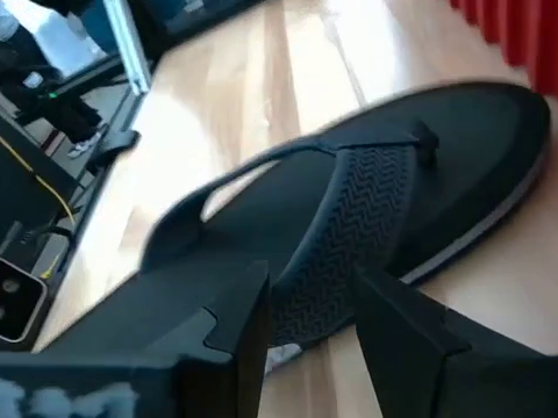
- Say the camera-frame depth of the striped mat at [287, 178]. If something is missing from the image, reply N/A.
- N/A
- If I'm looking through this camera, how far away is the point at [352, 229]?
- 5 inches
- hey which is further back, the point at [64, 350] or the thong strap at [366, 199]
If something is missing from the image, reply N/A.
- the point at [64, 350]
